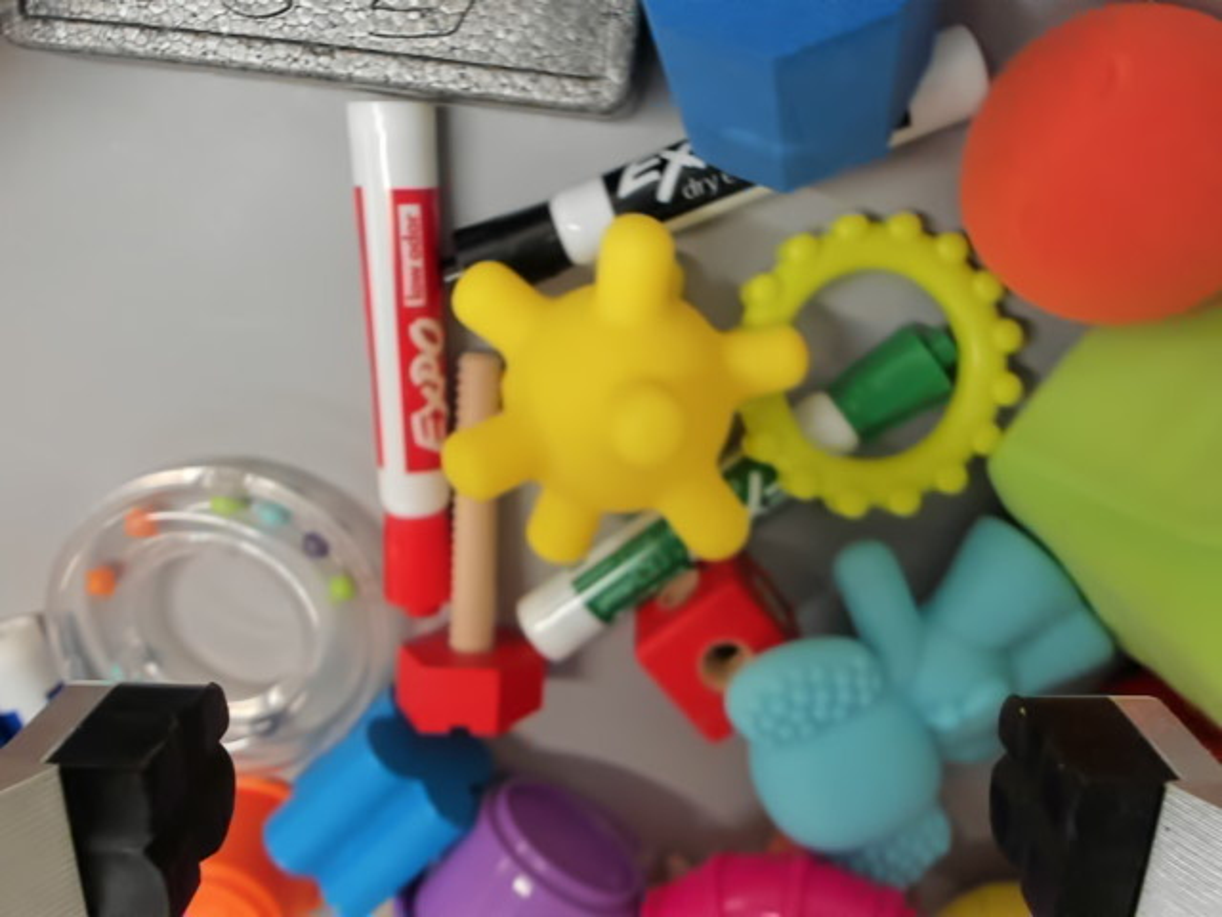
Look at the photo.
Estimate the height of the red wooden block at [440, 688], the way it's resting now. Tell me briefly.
It's 3.0 centimetres tall.
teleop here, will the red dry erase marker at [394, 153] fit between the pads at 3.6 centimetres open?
yes
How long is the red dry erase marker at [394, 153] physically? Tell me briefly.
Somewhere around 12.1 centimetres.
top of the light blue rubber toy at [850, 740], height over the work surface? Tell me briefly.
It reaches 4.2 centimetres.
